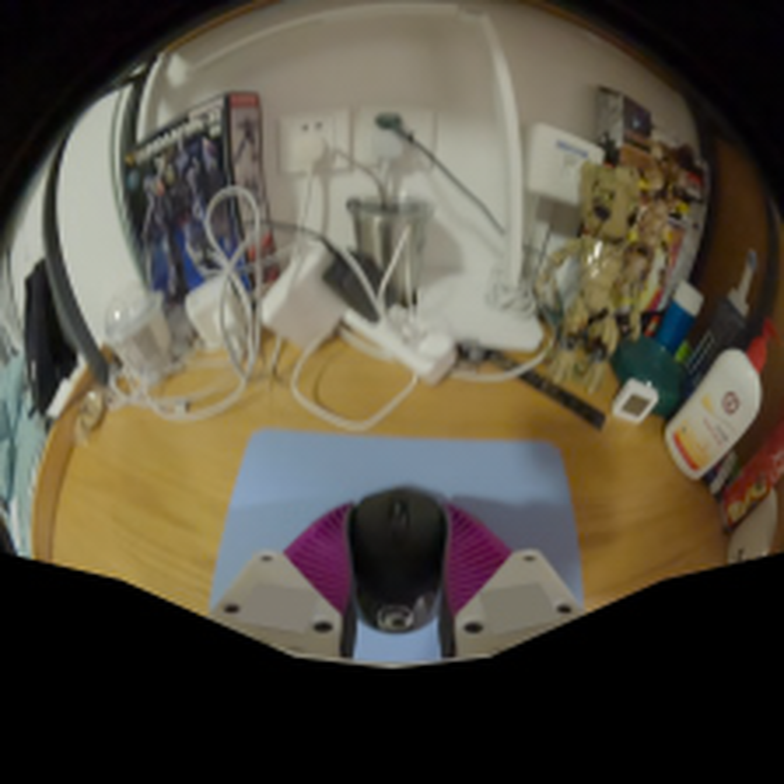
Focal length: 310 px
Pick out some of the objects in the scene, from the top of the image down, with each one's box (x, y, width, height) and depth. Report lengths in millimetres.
1. white power adapter: [371, 126, 35, 35], 262 mm
2. white power adapter: [294, 133, 32, 39], 267 mm
3. gold robot figure: [536, 161, 115, 231], 239 mm
4. metal cup: [346, 196, 88, 108], 261 mm
5. white power adapter: [262, 242, 84, 108], 266 mm
6. white power adapter: [186, 276, 62, 74], 285 mm
7. white power strip: [343, 304, 115, 81], 262 mm
8. small white digital thermometer: [612, 378, 46, 46], 240 mm
9. blue mouse pad: [210, 430, 374, 232], 217 mm

